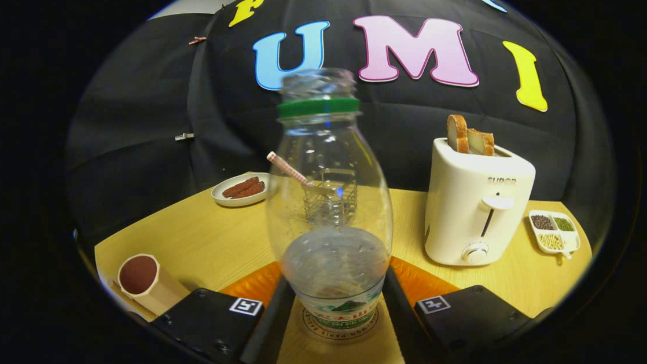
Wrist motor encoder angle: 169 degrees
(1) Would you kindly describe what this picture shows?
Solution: A gripper holds a clear bottle with some liquid in it above a light wooden table, with a toaster, a cup and small dishes of food around it and colourful letters on a dark backdrop behind.
(2) Would you say point <443, 113> lies more than 30cm from where the camera is? Answer in JSON.
Solution: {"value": true}
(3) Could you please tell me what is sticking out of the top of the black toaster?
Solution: Slices of bread, but the toaster is white.
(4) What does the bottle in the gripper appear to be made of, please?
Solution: It appears to be made of clear plastic.
(5) Which is the more faraway one, point <379, 154> or the spot @ <254, 286>? Answer in JSON.
Solution: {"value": "point <379, 154>"}
(6) Quick one: depth of the wooden table @ <196, 236>, in cm? Answer in JSON.
Solution: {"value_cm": 31.6}
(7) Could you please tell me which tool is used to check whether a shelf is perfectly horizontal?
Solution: A spirit level
(8) Point <345, 253> or point <474, 274>, which one's closer? Answer in JSON.
Solution: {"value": "point <345, 253>"}
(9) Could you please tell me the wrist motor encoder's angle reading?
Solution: 169 degrees
